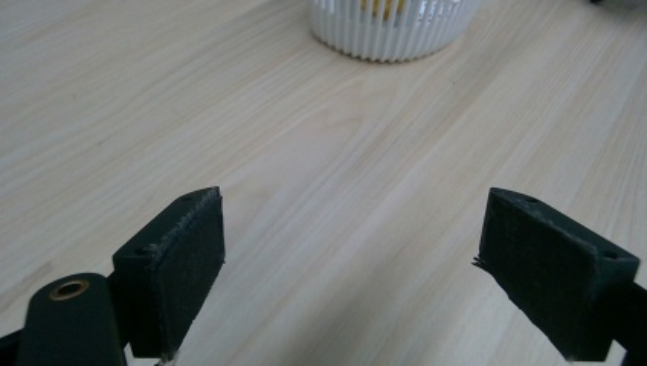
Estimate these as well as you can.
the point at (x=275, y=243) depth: 17 centimetres
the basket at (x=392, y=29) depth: 22 centimetres
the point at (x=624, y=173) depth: 20 centimetres
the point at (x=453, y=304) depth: 16 centimetres
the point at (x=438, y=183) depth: 19 centimetres
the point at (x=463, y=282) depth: 16 centimetres
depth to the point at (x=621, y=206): 19 centimetres
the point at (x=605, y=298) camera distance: 6 centimetres
